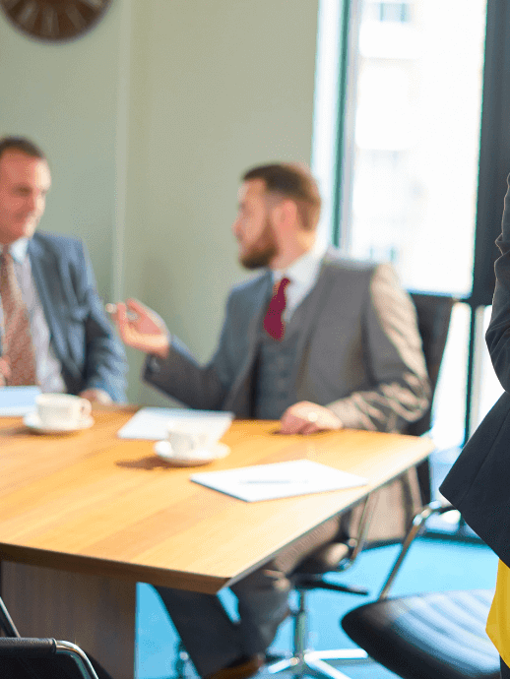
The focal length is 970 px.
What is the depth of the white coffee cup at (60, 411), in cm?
240.6
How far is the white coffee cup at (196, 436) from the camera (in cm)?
214.5
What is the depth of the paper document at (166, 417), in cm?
255.5
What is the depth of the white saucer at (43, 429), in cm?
241.0
